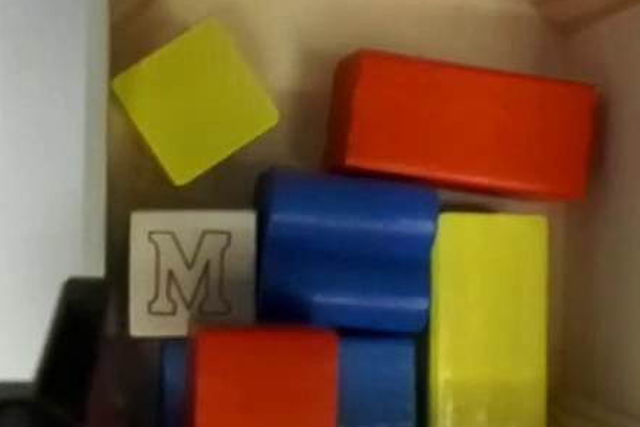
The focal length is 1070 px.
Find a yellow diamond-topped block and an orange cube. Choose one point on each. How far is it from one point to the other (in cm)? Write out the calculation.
Yellow diamond-topped block: at (193, 98), depth: about 26.2 cm
Orange cube: at (440, 123), depth: about 26.0 cm
Difference in the image plane: about 6.0 cm
Depth difference = 26.2 - 26.0 = 0.2 cm
Straight-line distance = sqrt(difference in the image plane^2 + depth difference^2) = sqrt(6.0^2 + 0.2^2) = 6.0 cm
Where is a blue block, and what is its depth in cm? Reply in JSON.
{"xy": [376, 357], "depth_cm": 25.5}
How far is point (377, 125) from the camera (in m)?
0.260
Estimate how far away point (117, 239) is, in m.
0.272
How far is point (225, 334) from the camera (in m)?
0.232
